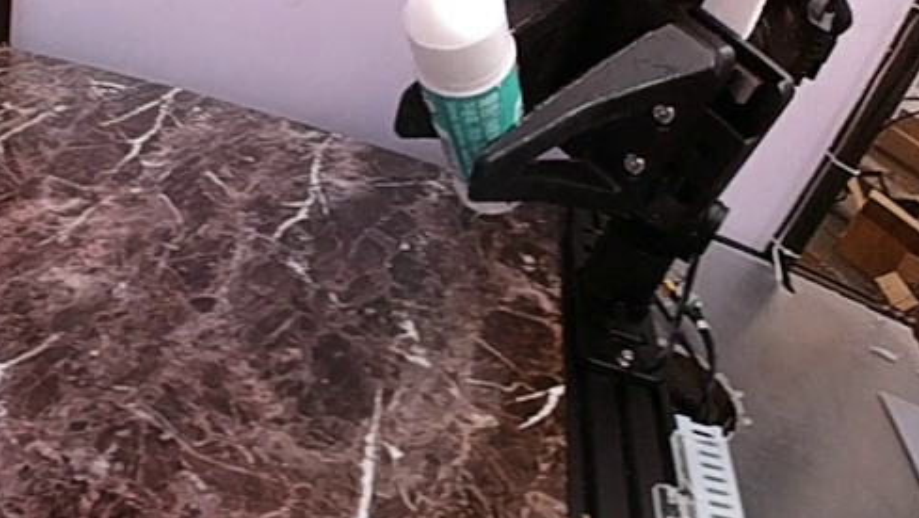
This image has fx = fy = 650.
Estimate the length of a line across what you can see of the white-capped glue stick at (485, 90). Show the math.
Physical size ≈ 2.1 cm
Edge pixels: (427, 104), (519, 82)
Size in pixels = sqrt((519 - 427)^2 + (104 - 82)^2) = 95 px
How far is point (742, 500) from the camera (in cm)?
41.2
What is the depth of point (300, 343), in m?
0.377
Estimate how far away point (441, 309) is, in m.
0.451
